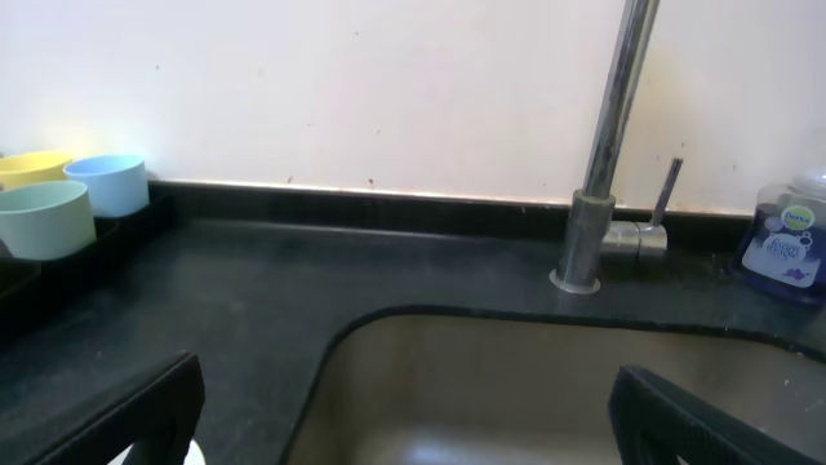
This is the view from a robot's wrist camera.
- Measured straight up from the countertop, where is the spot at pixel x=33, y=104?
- Around 12.7 cm.
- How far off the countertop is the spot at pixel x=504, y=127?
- Around 12.5 cm.
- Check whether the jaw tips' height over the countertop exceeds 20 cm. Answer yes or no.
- No.
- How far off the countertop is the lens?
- Around 23.2 cm.
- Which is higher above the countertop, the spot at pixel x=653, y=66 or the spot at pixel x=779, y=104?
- The spot at pixel x=653, y=66.
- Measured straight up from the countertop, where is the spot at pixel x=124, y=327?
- Around 0.0 cm.
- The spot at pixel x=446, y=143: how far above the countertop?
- Around 10.4 cm.
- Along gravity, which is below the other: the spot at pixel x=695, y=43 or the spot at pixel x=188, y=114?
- The spot at pixel x=188, y=114.
